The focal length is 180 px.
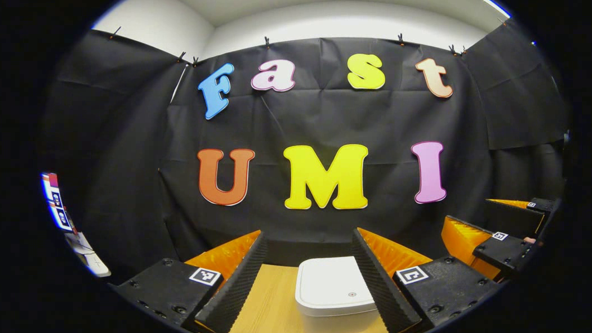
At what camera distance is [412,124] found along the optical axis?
609 mm

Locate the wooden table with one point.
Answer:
(273,310)

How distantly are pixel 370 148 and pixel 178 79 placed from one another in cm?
113.4

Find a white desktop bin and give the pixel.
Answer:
[332,287]

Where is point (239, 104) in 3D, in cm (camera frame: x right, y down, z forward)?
(-26.6, -31.8, 74.7)

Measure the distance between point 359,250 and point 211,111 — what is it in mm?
894

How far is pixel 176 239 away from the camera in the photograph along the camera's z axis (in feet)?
2.415

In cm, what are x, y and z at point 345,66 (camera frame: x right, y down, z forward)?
(21.0, -51.2, 65.9)

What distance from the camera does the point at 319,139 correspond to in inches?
26.44

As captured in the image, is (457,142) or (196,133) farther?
(196,133)

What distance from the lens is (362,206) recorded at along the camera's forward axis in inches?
25.25

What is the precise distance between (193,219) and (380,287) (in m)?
0.904

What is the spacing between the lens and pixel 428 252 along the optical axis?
53.4 centimetres

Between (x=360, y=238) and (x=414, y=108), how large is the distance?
743 mm

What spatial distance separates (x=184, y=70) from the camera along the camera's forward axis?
2.583 ft

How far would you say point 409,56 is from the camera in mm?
604

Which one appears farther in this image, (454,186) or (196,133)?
(196,133)

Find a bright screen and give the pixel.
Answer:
(56,204)

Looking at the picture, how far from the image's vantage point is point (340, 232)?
655 millimetres
